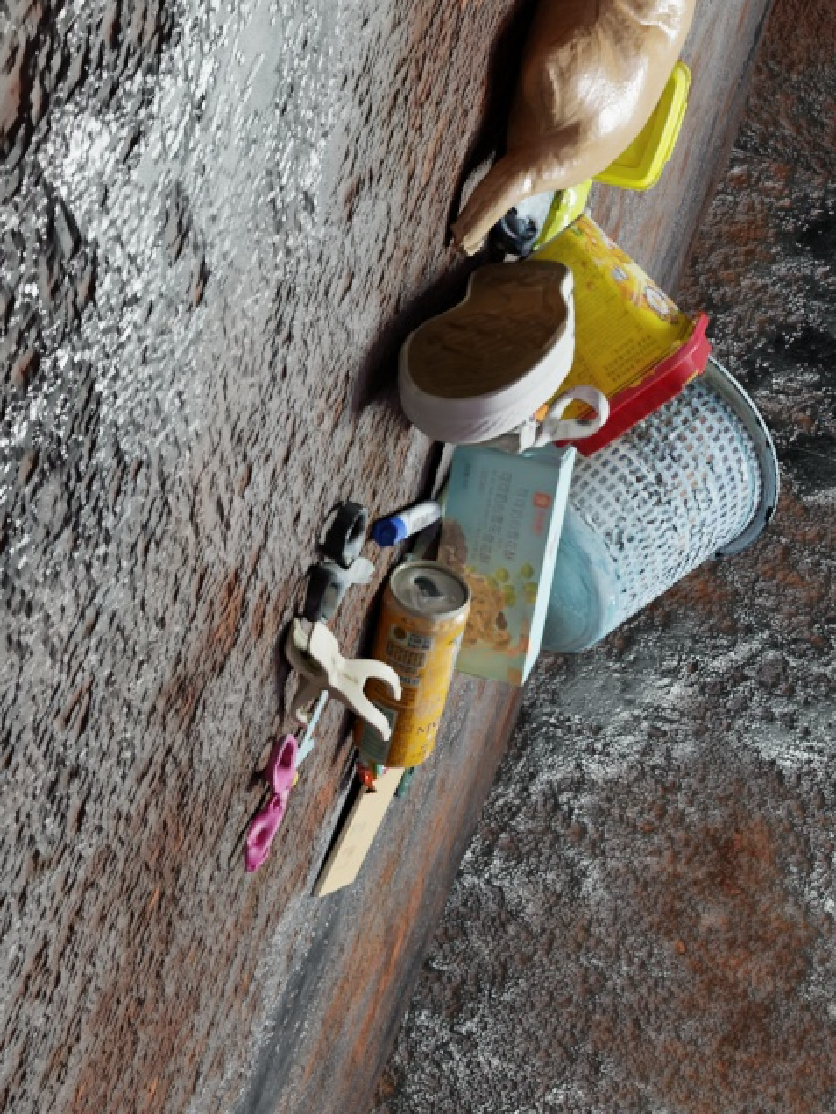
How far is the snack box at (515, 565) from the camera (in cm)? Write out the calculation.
Opposite edges: (512, 453), (478, 676)
True size across the line of sight ≈ 15.5 cm
Size in the image = √((512 - 478)² + (676 - 453)²) = 226 px
Focal length ≈ 1610 px
Distance from the camera = focal length × true size / size in the image = 1610 × 15.5 / 226 = 110.4 cm
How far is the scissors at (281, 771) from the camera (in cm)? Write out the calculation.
Opposite edges: (319, 695), (250, 871)
True size across the line of sight ≈ 10.8 cm
Size in the image = √((319 - 250)² + (871 - 695)²) = 189 px
Distance from the camera = focal length × true size / size in the image = 1610 × 10.8 / 189 = 92.0 cm
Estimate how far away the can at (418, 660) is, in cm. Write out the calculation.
Opposite edges: (433, 561), (394, 767)
True size across the line of sight ≈ 14.2 cm
Size in the image = √((433 - 394)² + (767 - 561)²) = 210 px
Distance from the camera = focal length × true size / size in the image = 1610 × 14.2 / 210 = 108.9 cm
